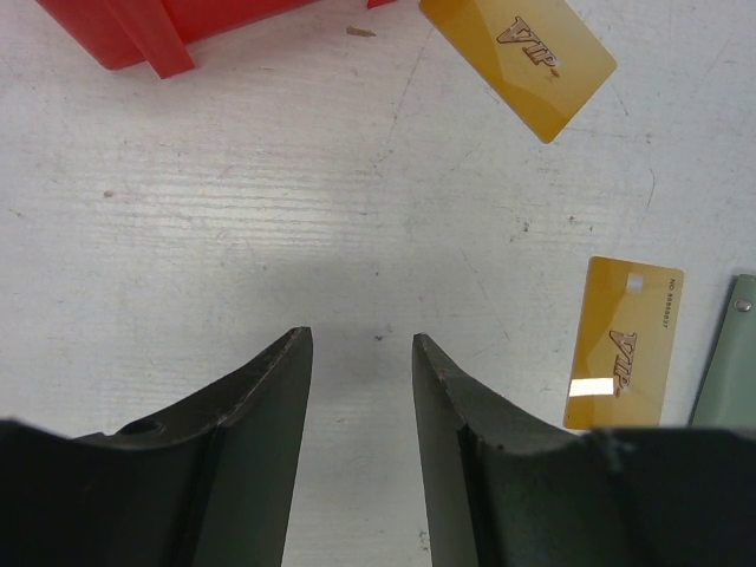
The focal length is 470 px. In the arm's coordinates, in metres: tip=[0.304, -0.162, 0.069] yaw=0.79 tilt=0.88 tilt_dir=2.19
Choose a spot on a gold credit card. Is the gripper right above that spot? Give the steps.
Gold credit card: at (631, 301)
Going straight down, the gripper lands at: (341, 325)
Offset right in the picture: about 0.143 m
Offset up in the picture: about 0.009 m
Picture right, in the arm's axes = (cos(yaw), sin(yaw)) = (cos(0.79), sin(0.79)) = (0.704, 0.710)
Picture up, in the arm's axes = (-sin(yaw), cos(yaw)) = (-0.710, 0.704)
Move = offset right * picture right + offset up * picture up = 0.143 * (0.704, 0.710) + 0.009 * (-0.710, 0.704) = (0.094, 0.108) m
Goal = tip + move = (0.304, -0.162) + (0.094, 0.108) = (0.398, -0.054) m
Length of the move = sqrt(0.094^2 + 0.108^2) = 0.143 m
Lined up (within 0.02 m)? 0.143 >= 0.02, so no
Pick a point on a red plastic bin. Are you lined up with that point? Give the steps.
Red plastic bin: at (135, 30)
Going straight down, the gripper lands at: (341, 325)
Offset right in the picture: about -0.070 m
Offset up in the picture: about 0.097 m
Picture right, in the arm's axes = (cos(yaw), sin(yaw)) = (cos(0.79), sin(0.79)) = (0.704, 0.710)
Picture up, in the arm's axes = (-sin(yaw), cos(yaw)) = (-0.710, 0.704)
Move = offset right * picture right + offset up * picture up = -0.070 * (0.704, 0.710) + 0.097 * (-0.710, 0.704) = (-0.118, 0.019) m
Goal = tip + move = (0.304, -0.162) + (-0.118, 0.019) = (0.186, -0.143) m
Length of the move = sqrt((-0.118)^2 + 0.019^2) = 0.120 m
Lined up (within 0.02 m)? 0.120 >= 0.02, so no
